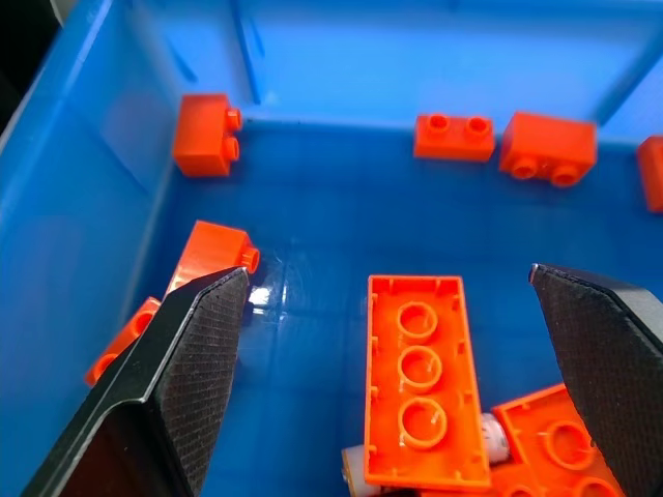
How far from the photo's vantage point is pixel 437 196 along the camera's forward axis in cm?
18.2

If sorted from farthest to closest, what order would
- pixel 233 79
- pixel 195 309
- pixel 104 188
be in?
pixel 233 79 > pixel 104 188 > pixel 195 309

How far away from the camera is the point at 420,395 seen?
124 mm

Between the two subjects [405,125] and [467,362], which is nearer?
[467,362]

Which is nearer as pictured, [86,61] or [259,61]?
[86,61]

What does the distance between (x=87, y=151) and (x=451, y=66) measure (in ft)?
0.47

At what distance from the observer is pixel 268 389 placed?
15.0 cm

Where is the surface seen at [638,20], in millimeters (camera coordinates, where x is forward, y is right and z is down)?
(146, 113, -82)

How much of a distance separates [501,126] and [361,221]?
83 millimetres

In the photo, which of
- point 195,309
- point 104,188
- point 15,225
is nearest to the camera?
point 195,309

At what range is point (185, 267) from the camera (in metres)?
0.15

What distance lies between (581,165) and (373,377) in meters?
0.13

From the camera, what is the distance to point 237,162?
0.19 meters

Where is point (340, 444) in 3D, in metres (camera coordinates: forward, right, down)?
(0.141, 0.005, 0.068)

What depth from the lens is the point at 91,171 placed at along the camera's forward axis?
0.14 metres

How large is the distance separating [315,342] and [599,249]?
0.13 meters

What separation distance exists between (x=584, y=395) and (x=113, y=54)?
0.18 metres

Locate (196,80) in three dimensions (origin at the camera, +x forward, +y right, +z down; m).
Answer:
(0.185, -0.059, -0.077)

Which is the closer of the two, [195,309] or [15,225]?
[195,309]

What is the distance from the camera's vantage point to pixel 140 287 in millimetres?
165

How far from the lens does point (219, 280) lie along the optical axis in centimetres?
8.7

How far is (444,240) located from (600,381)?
0.10m

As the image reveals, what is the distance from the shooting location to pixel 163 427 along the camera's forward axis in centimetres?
6.0
